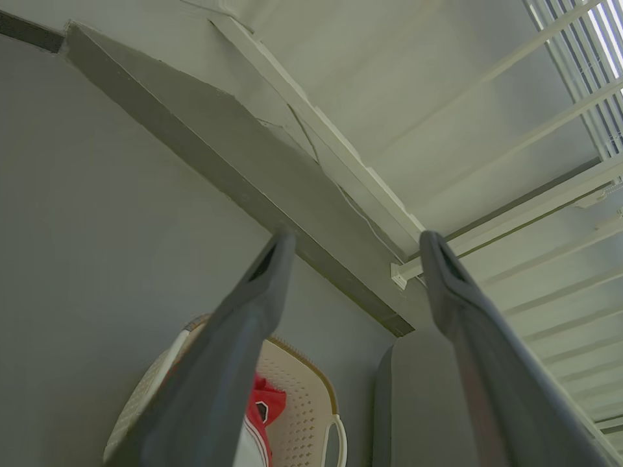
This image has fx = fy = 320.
Input: Estimate the distance between the camera and the spot at x=518, y=250. Answer in inches.
Output: 38.3
Input: Estimate the distance between the camera and the spot at x=91, y=61. Answer in inches.
Output: 24.7
Input: Estimate the distance between the camera and the spot at x=121, y=192. Answer in inches.
Output: 23.2
